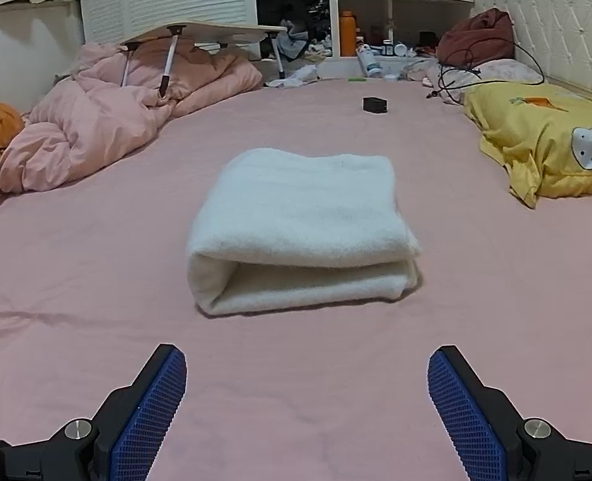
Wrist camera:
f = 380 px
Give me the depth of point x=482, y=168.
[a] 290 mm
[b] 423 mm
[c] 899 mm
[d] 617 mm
d
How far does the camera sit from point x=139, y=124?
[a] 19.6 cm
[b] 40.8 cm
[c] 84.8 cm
c
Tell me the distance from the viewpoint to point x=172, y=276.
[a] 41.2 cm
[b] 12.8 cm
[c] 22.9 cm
a
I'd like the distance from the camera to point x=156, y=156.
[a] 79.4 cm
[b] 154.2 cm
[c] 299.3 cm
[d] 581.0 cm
a
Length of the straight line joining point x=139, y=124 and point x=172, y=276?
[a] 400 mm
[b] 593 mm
b
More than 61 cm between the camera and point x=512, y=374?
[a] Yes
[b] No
b
